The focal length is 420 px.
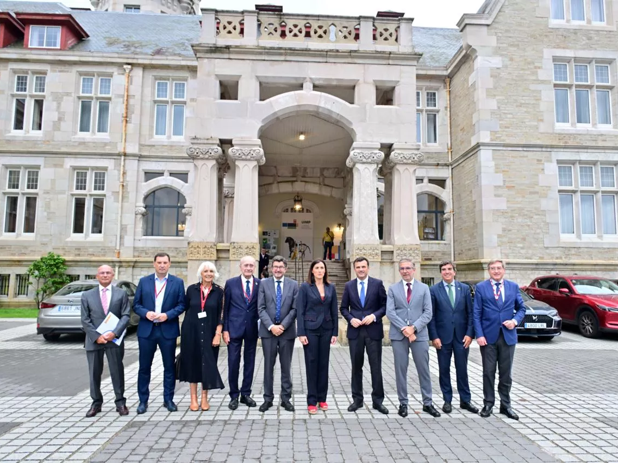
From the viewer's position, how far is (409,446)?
13.6ft

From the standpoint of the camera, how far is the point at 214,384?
17.1 feet

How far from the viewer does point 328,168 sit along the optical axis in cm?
1908

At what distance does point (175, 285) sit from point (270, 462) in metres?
2.55

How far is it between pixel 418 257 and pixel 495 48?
11.1 metres

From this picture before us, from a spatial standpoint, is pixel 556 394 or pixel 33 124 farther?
pixel 33 124

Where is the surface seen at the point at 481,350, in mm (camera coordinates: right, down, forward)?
(2176, 1510, 5301)

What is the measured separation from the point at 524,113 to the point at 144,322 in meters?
16.3

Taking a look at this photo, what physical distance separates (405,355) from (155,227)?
15702mm

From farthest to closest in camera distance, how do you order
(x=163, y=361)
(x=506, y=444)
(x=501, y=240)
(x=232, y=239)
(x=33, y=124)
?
(x=33, y=124) > (x=501, y=240) > (x=232, y=239) > (x=163, y=361) > (x=506, y=444)

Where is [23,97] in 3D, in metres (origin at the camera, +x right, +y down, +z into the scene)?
(-12.46, -5.85, 18.79)

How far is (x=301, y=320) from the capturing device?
5.43 metres

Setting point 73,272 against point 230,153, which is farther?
point 73,272

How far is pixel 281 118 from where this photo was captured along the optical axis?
11.2 meters

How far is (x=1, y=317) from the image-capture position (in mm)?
14947

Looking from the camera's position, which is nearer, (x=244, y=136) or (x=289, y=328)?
(x=289, y=328)

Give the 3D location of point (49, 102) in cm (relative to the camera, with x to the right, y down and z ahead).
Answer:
(-1118, -555, 1852)

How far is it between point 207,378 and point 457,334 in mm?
3192

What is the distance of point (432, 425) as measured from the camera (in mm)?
4765

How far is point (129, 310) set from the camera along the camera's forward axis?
554 cm

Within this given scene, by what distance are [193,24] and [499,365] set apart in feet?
81.5

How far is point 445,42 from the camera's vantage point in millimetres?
22766

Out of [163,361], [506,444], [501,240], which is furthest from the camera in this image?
[501,240]
